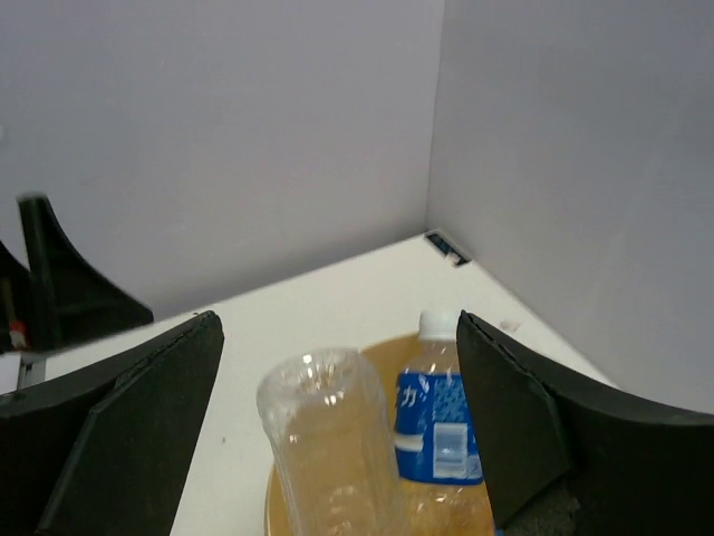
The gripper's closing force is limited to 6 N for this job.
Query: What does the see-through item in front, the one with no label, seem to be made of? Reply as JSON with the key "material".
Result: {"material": "clear plastic"}
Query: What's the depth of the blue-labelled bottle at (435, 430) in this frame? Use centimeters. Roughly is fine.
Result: It's 28 cm away.
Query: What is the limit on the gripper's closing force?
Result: 6 N
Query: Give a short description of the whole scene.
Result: A clear plastic item and a bottle with a blue label and white cap are together on a round tan surface, which is on a white table. Dark gripper fingers reach in from both sides at the bottom, and another dark object is at the left edge. Plain grey walls or panels stand behind the table.
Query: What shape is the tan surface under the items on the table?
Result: Round
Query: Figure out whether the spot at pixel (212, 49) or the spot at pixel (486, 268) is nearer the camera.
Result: It looks like the spot at pixel (212, 49) is nearer.
